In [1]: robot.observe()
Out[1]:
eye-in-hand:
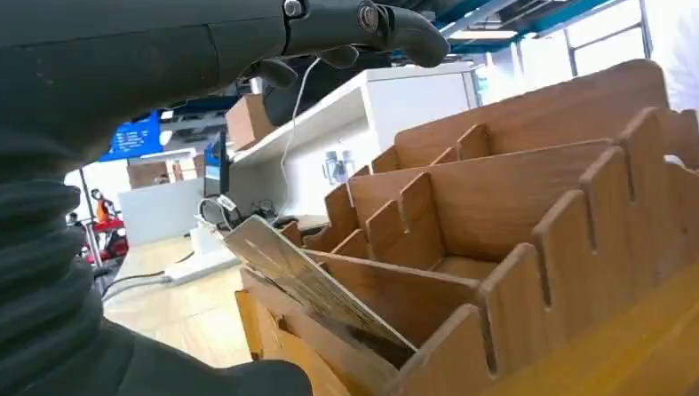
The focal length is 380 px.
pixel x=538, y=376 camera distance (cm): 10.8
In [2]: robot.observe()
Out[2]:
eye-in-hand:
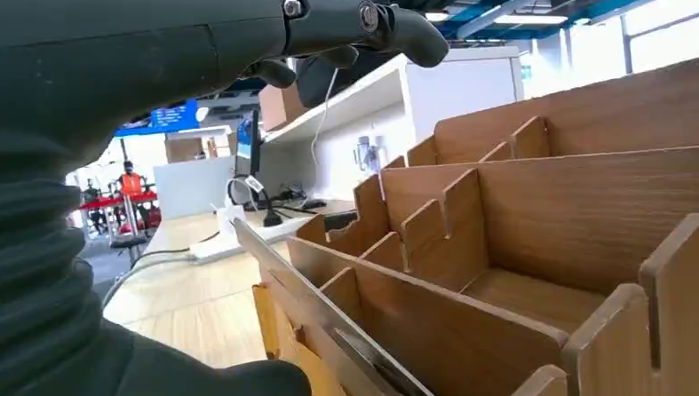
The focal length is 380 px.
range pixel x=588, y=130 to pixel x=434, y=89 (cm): 33.9
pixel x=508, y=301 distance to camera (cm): 15.7
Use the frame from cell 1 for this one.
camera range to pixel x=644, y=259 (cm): 12.9
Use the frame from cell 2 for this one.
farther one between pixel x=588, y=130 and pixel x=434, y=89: pixel x=434, y=89
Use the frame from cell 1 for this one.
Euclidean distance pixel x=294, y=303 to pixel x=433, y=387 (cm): 8.2
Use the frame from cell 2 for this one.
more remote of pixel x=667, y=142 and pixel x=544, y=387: pixel x=667, y=142
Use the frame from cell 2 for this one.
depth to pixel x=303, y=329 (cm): 15.4
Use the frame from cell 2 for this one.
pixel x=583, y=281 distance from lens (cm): 14.5
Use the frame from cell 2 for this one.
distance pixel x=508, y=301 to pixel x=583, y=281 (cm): 2.9
